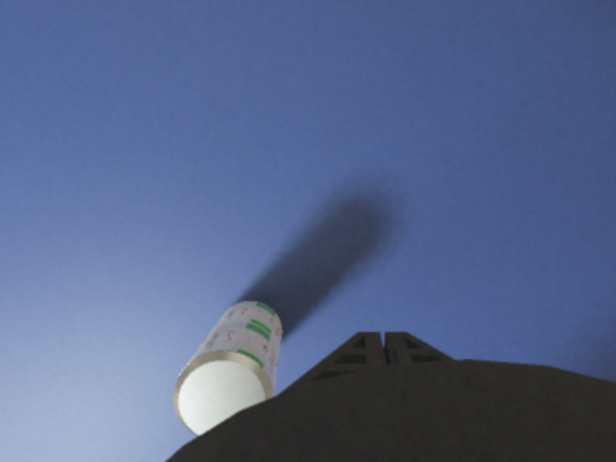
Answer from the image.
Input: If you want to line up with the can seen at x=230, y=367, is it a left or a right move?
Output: left
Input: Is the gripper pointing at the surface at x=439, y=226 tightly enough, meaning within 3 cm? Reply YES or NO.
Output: NO
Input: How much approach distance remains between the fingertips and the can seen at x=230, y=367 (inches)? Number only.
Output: 3.7
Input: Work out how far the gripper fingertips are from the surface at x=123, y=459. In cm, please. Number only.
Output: 34.8
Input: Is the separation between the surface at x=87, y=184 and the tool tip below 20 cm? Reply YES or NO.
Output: NO
